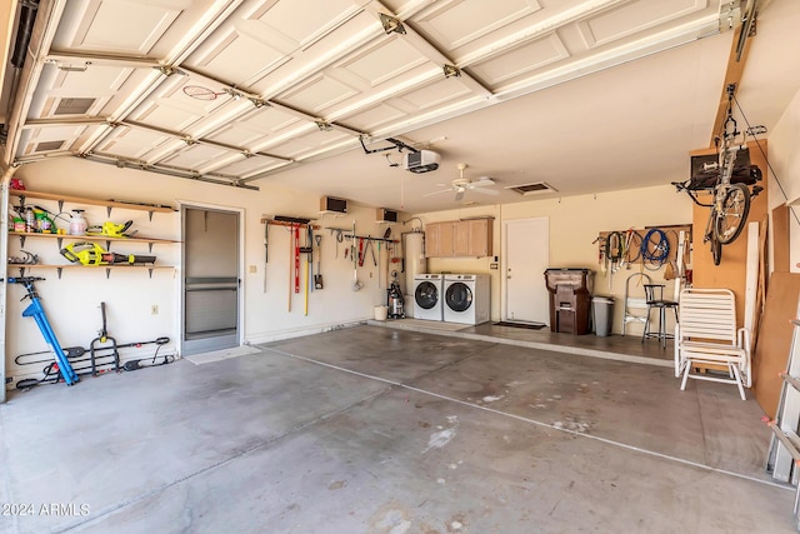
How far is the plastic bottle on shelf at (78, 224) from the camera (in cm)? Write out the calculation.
Edges: (78, 209), (78, 235)
Actual span ≈ 30.2 cm
Apparent span = 235 - 209 = 26 px
Focal length ≈ 350 px
Depth = focal length * actual span / apparent span = 350 * 30.2 / 26 = 406.5 cm
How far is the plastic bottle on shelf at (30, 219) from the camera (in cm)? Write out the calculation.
Edges: (29, 205), (31, 232)
Actual span ≈ 28.1 cm
Apparent span = sqrt((31 - 29)^2 + (232 - 205)^2) = 27 px
Depth = focal length * actual span / apparent span = 350 * 28.1 / 27 = 364.3 cm
